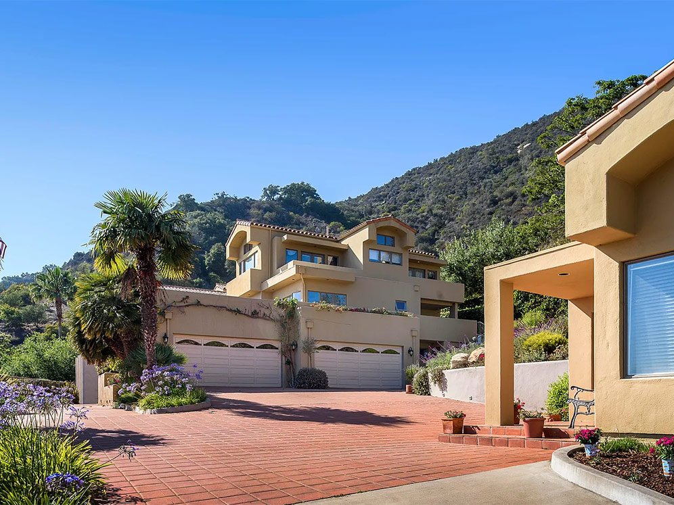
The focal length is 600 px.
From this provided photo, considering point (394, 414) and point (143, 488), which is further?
point (394, 414)

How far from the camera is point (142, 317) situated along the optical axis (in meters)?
18.1

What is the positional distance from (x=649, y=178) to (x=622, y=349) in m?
2.51

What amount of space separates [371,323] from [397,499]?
2308 centimetres

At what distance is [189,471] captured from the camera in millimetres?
7418

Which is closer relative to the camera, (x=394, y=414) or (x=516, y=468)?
(x=516, y=468)

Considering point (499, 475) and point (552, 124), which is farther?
point (552, 124)

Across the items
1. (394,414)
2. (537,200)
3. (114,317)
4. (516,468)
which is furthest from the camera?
(537,200)

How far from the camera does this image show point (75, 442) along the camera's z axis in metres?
9.33

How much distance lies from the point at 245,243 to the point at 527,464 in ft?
97.9

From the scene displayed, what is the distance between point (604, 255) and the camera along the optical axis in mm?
9035

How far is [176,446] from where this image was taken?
9.39 m

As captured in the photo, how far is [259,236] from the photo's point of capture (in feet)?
113

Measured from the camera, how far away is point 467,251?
42595 mm

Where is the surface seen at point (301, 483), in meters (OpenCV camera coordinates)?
(-0.40, 2.63, 6.86)

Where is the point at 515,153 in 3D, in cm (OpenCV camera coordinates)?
(2121, -1175, 7093)

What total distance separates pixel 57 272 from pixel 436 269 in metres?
37.0

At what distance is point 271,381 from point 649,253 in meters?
20.4

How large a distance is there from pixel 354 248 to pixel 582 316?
24.2 meters

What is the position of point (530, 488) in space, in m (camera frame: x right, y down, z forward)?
(2.09, 2.55, 6.43)

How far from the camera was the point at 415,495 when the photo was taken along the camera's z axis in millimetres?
6282

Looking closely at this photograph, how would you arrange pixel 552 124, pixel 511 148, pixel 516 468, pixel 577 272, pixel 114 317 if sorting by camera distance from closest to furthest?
pixel 516 468 < pixel 577 272 < pixel 114 317 < pixel 552 124 < pixel 511 148

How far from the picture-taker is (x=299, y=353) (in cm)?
2697
